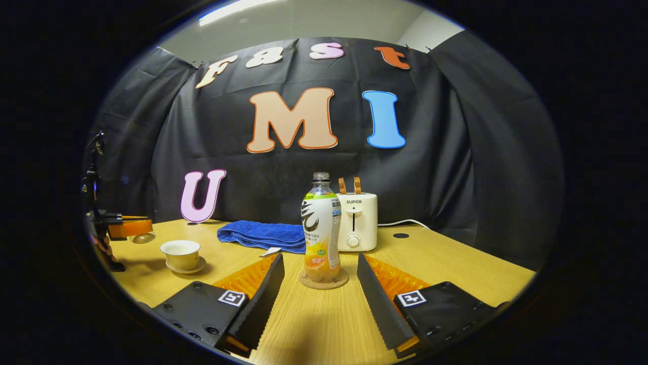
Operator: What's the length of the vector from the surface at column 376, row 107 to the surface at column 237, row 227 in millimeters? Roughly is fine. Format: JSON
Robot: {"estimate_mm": 810}
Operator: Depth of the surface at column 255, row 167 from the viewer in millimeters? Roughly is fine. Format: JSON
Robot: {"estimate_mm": 669}
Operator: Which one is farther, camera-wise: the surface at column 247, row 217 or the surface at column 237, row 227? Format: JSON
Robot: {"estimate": "surface at column 247, row 217"}
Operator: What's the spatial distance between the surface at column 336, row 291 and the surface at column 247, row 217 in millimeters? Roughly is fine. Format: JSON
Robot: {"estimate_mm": 589}
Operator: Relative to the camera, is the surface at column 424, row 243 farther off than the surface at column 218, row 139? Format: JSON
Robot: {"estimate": false}
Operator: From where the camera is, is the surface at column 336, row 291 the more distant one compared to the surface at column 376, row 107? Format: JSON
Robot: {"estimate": false}
